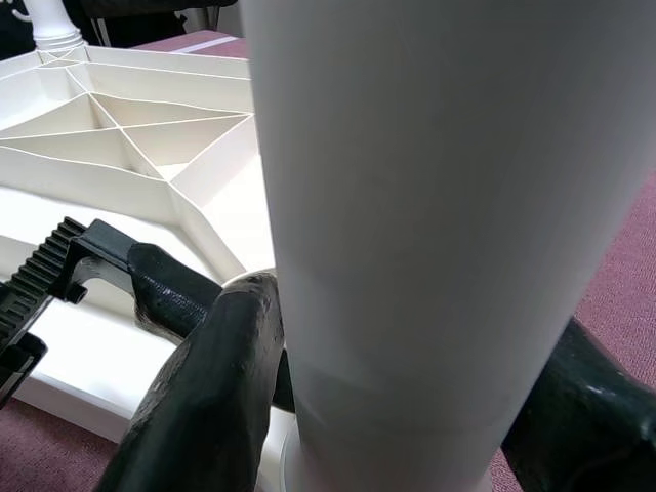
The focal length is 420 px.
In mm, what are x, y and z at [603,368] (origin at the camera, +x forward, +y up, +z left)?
(59, -18, -39)

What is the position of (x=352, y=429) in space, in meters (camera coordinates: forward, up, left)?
(0.064, -0.029, -0.003)

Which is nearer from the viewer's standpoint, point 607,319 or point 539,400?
point 539,400

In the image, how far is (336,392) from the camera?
62mm

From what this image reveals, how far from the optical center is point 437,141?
4.4 centimetres

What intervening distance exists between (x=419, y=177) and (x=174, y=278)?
0.075m

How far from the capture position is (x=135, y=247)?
4.15 inches

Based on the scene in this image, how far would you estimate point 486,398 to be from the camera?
0.057m

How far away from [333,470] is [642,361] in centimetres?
20.8

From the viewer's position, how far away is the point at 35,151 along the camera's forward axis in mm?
319

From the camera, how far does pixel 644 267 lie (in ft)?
0.881

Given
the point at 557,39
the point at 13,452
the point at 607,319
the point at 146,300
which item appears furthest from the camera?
the point at 607,319

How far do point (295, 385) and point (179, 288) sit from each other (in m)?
0.043

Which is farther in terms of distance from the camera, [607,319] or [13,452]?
[607,319]

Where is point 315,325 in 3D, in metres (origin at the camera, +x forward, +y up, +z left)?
(0.059, -0.012, 0.002)

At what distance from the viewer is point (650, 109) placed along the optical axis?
1.69 inches

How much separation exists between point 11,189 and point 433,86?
0.379 m

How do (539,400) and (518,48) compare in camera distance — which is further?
(539,400)

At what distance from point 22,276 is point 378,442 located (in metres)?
0.101

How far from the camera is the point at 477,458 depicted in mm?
66

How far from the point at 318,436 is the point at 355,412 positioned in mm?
14

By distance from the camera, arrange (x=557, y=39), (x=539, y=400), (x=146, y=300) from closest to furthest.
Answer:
(x=557, y=39)
(x=539, y=400)
(x=146, y=300)

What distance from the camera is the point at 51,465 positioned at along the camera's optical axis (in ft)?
0.535
